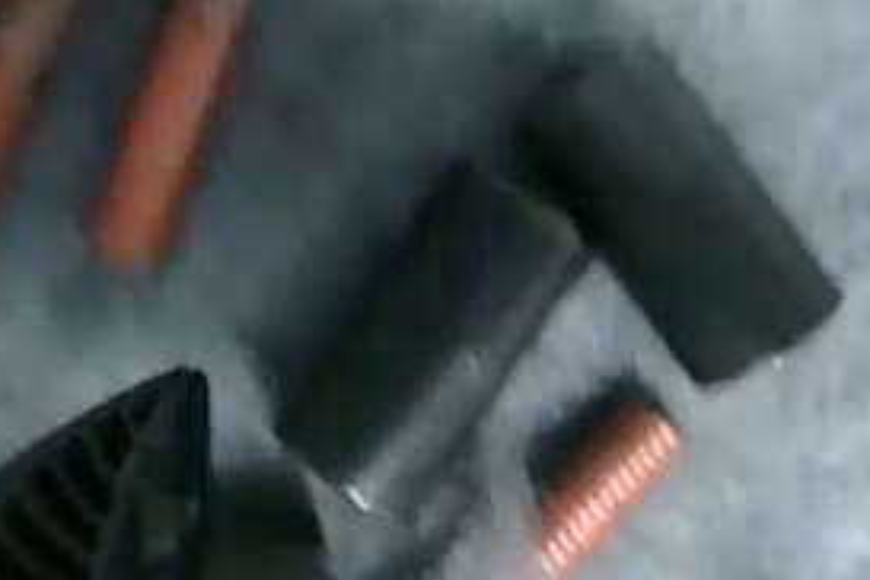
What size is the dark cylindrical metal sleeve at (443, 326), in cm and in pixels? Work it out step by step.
True size ≈ 3.3 cm
Endpoints: (334, 487), (532, 197)
Size in pixels = √((532 − 334)² + (487 − 197)²) = 351 px
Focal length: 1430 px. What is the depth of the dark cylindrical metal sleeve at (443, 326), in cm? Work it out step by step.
Distance = focal length × true size ÷ size in pixels = 1430 × 3.3 ÷ 351 = 13.4 cm
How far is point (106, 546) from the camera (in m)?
0.103
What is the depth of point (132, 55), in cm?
15.1
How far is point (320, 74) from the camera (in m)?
0.151
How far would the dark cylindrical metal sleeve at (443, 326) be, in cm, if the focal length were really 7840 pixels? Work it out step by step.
Distance = focal length × true size ÷ size in pixels = 7840 × 3.3 ÷ 351 = 73.7 cm
